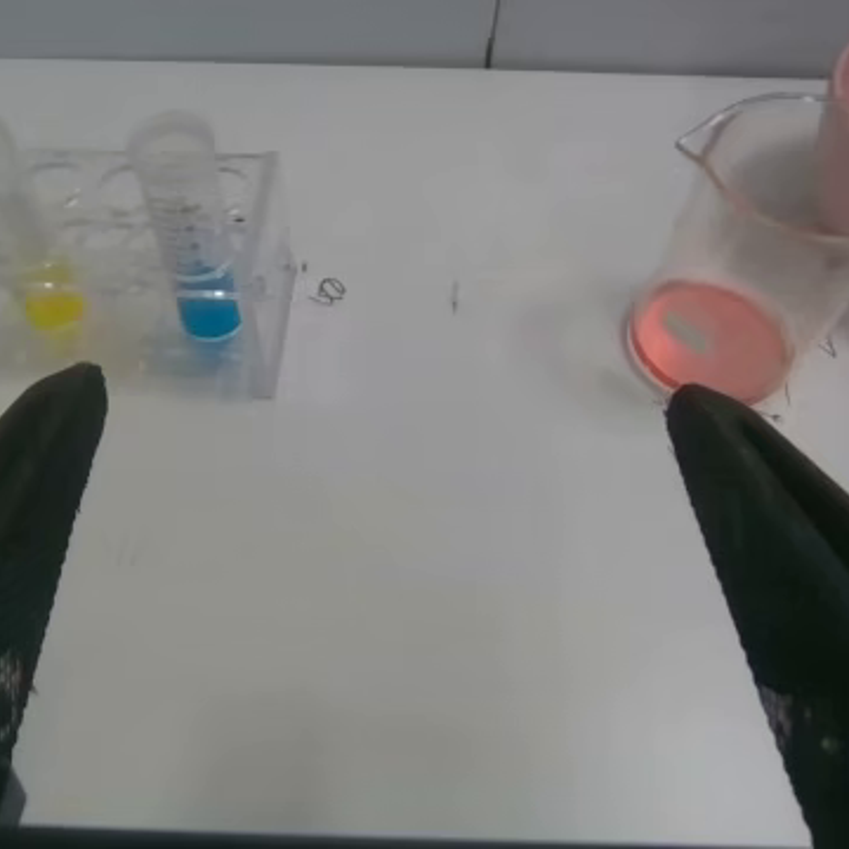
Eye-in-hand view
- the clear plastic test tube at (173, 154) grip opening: 26 millimeters
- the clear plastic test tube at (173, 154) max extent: 95 millimeters
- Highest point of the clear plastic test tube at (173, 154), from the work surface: 119 millimeters
